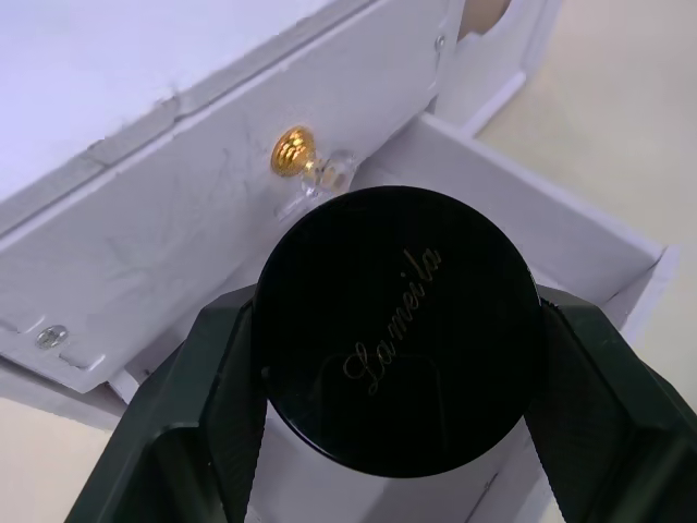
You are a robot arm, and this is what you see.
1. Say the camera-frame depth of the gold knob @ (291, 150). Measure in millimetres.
Somewhere near 112 millimetres.
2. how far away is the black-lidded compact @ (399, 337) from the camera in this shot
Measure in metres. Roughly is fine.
Roughly 0.08 metres from the viewpoint.
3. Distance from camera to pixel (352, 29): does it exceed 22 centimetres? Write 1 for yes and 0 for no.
0
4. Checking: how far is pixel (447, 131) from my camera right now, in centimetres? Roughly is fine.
About 16 centimetres from the camera.
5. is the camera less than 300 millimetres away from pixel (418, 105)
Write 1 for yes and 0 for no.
1
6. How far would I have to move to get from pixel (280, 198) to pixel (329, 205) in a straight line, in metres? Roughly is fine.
It comes to 0.05 metres.
